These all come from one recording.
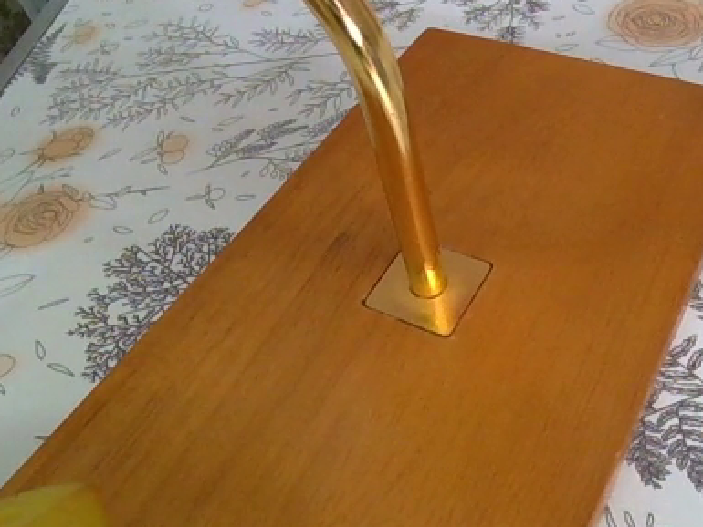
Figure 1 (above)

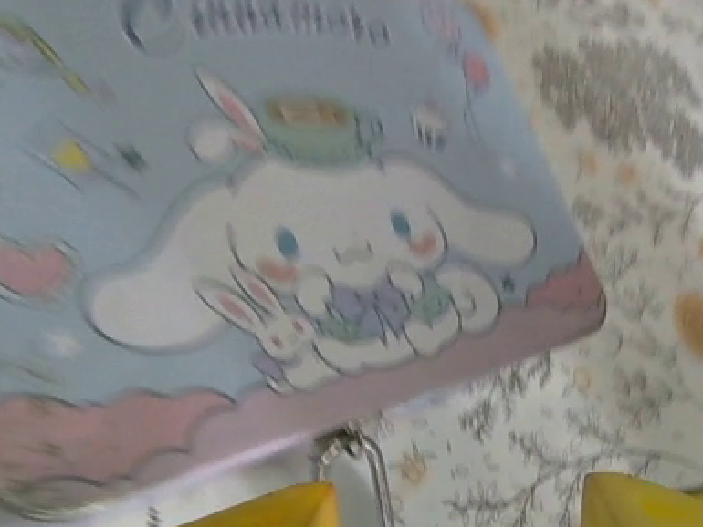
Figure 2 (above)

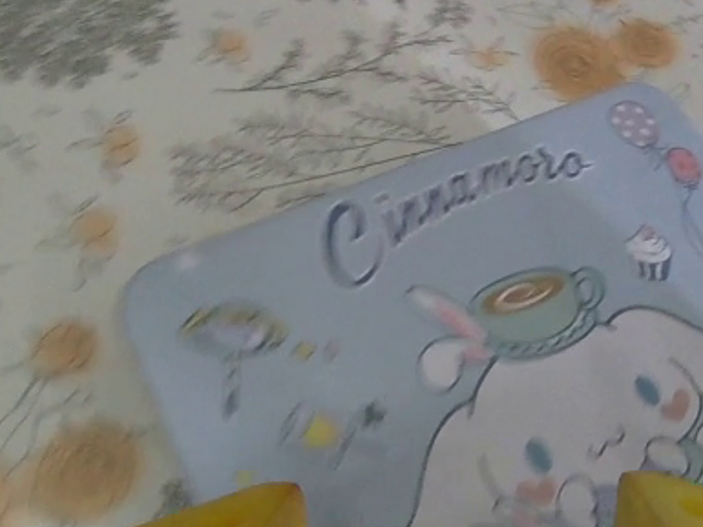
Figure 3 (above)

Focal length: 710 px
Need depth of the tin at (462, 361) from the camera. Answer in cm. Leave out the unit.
17.1
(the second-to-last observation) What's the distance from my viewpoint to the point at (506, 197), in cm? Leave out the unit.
22.0
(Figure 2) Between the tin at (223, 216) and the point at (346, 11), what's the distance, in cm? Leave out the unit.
8.6
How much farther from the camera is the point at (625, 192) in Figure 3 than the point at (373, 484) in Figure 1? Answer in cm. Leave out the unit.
4.3
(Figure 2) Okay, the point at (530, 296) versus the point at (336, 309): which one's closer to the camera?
point at (336, 309)
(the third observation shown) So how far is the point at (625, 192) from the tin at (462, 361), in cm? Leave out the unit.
7.3
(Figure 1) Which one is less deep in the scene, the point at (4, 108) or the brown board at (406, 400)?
brown board at (406, 400)
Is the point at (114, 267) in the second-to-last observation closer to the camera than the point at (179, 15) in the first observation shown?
yes
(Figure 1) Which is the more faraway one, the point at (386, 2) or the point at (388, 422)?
point at (386, 2)
